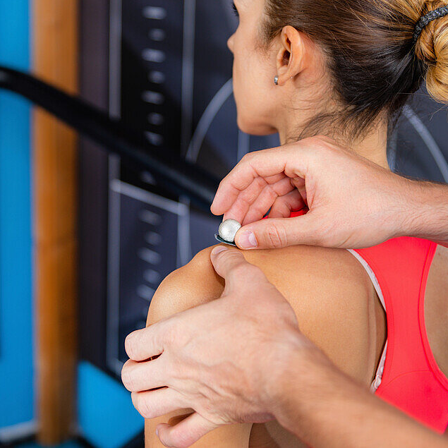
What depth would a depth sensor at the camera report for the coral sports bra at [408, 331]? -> about 38.8 inches
